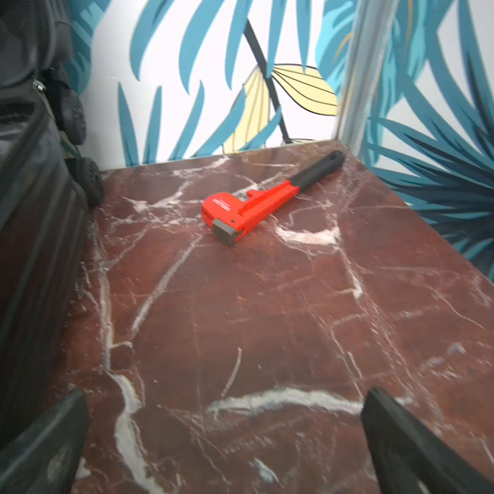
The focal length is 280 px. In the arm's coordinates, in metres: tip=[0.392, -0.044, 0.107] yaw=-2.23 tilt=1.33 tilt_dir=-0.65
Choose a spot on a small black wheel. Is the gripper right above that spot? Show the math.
Small black wheel: at (83, 168)
Going straight down, the gripper lands at: (232, 477)
Offset right in the image ~ -0.161 m
Offset up in the image ~ 0.244 m
Image right, in the arm's axes = (cos(yaw), sin(yaw)) = (cos(-2.23), sin(-2.23)) = (-0.612, -0.790)
Image up, in the arm's axes = (-sin(yaw), cos(yaw)) = (0.790, -0.612)
Move = offset right * image right + offset up * image up = -0.161 * (-0.612, -0.790) + 0.244 * (0.790, -0.612) = (0.291, -0.022) m
Target = tip + move = (0.392, -0.044) + (0.291, -0.022) = (0.683, -0.066) m
Distance to move = sqrt(0.291**2 + (-0.022)**2) = 0.292 m
Lined up (within 0.02 m)? 0.292 >= 0.02, so no
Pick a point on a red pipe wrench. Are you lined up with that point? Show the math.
Red pipe wrench: at (231, 217)
Going straight down, the gripper lands at: (232, 477)
Offset right in the image ~ 0.002 m
Offset up in the image ~ 0.194 m
Image right, in the arm's axes = (cos(yaw), sin(yaw)) = (cos(-2.23), sin(-2.23)) = (-0.612, -0.790)
Image up, in the arm's axes = (-sin(yaw), cos(yaw)) = (0.790, -0.612)
Move = offset right * image right + offset up * image up = 0.002 * (-0.612, -0.790) + 0.194 * (0.790, -0.612) = (0.152, -0.120) m
Target = tip + move = (0.392, -0.044) + (0.152, -0.120) = (0.544, -0.164) m
Distance to move = sqrt(0.152**2 + (-0.120)**2) = 0.194 m
Lined up (within 0.02 m)? 0.194 >= 0.02, so no
